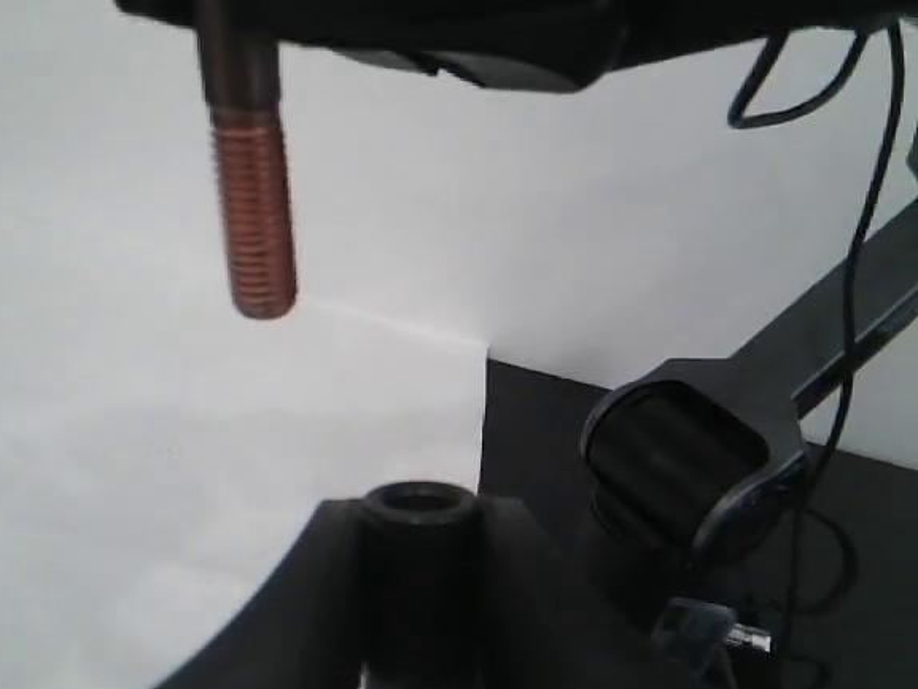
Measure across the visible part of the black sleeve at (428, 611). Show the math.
True size: about 1.5 cm
Endpoints: (366, 611), (476, 611)
Size in the image = 476 - 366 = 110 px
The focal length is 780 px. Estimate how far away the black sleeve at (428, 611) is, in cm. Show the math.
Depth = focal length * true size / size in the image = 780 * 1.5 / 110 = 10.6 cm
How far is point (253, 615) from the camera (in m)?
0.08
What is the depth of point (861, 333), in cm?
44.5
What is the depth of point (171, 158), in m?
0.71
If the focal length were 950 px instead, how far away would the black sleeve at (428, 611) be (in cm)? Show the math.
Depth = focal length * true size / size in the image = 950 * 1.5 / 110 = 13.0 cm
